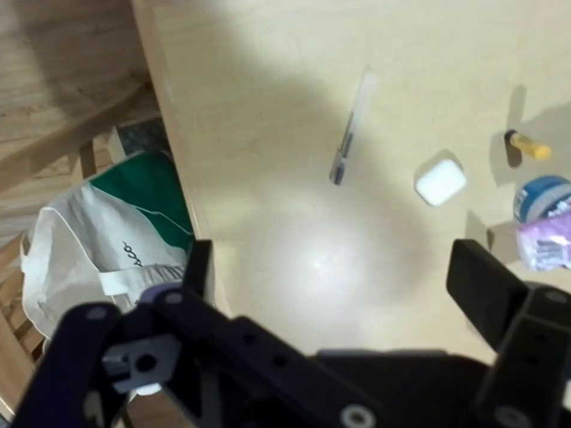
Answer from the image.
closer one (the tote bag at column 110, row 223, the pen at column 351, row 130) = pen
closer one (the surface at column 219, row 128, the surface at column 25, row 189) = surface at column 219, row 128
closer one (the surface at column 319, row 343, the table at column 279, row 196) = table at column 279, row 196
